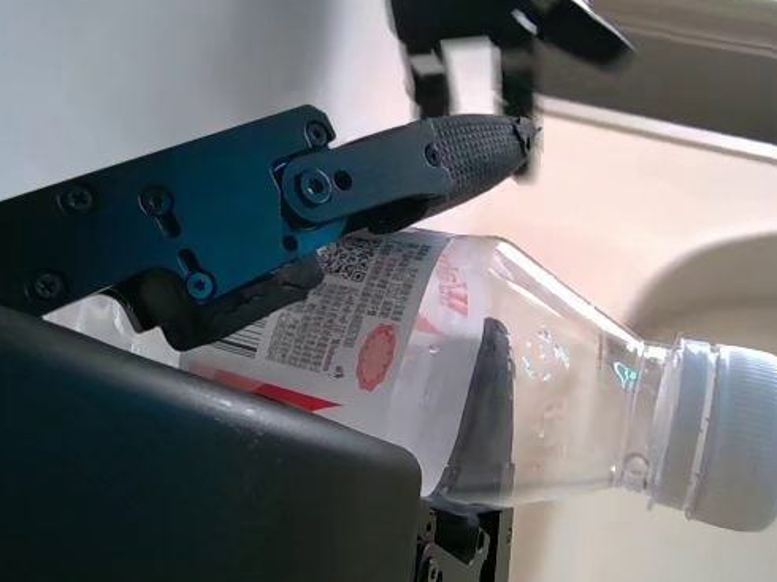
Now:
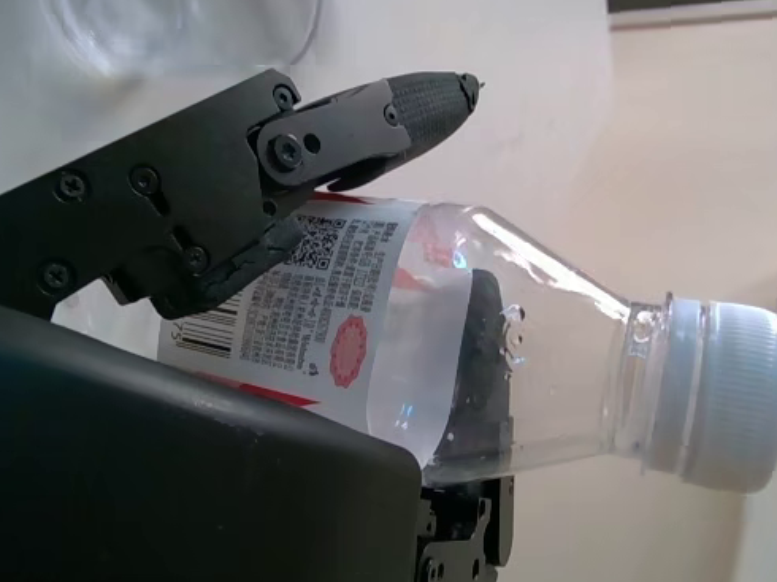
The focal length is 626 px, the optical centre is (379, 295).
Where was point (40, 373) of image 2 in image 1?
on the gripper
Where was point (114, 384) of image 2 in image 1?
on the gripper
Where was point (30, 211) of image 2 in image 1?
on the gripper
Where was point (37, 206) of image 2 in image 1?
on the gripper
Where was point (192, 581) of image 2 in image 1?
on the gripper
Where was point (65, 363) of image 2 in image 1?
on the gripper
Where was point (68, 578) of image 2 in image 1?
on the gripper
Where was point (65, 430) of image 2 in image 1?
on the gripper
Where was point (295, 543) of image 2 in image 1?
on the gripper
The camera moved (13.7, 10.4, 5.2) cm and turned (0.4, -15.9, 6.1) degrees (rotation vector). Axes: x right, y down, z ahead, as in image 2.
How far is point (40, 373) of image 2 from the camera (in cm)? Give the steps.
In image 1: it moves with the camera, so can't triangulate
Depth by eye ≈ 5.3 cm
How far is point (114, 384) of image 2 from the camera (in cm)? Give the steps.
In image 1: it moves with the camera, so can't triangulate
Depth by eye ≈ 5.8 cm
